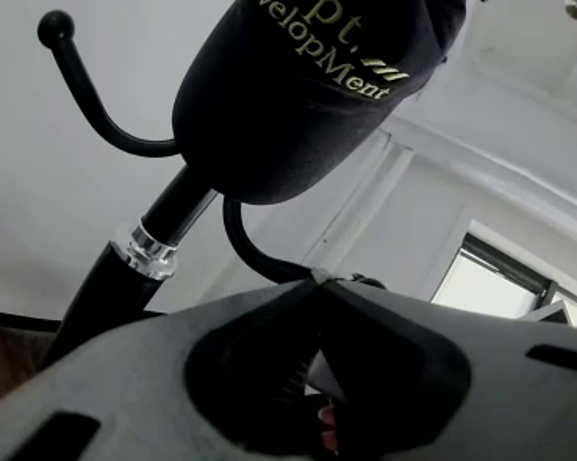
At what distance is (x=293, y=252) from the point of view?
155.2cm

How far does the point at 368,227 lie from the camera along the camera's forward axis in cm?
152.0

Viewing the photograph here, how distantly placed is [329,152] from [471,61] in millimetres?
2421

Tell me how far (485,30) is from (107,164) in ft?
8.997

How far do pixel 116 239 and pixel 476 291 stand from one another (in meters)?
2.174

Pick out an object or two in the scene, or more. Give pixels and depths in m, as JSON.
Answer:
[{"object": "black coat rack", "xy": [144, 252], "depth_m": 0.155}]

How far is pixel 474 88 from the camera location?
52.35 inches

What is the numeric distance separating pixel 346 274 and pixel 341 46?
152.8cm

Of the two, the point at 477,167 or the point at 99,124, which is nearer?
the point at 99,124

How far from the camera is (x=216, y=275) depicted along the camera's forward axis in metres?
1.520

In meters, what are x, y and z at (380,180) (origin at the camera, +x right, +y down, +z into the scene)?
(0.634, -0.327, 1.521)

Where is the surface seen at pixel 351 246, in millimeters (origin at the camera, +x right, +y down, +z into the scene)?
(395, 109, 1503)

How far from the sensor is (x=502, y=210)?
53.32 inches

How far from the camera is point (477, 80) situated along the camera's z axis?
1330mm

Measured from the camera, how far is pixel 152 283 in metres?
0.163

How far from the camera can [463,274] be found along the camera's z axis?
161.1 centimetres

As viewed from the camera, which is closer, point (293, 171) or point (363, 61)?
point (363, 61)

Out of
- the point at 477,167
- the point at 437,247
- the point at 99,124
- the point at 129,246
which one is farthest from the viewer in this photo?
the point at 437,247
